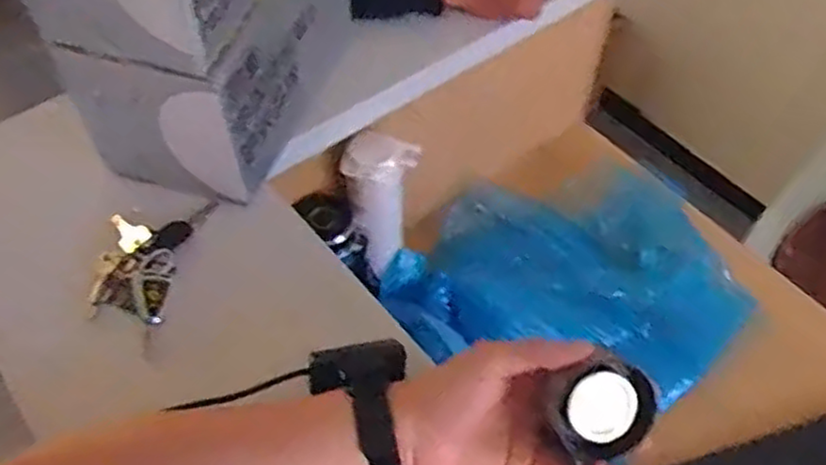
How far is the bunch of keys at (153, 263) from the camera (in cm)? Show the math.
Opposite edges: (210, 201), (150, 326)
Physical span ≈ 11.7 cm
Apparent span = √((210 - 150)² + (326 - 201)²) = 139 px
Focal length ≈ 720 px
Distance from the camera = focal length · physical span / apparent span = 720 · 11.7 / 139 = 60.6 cm
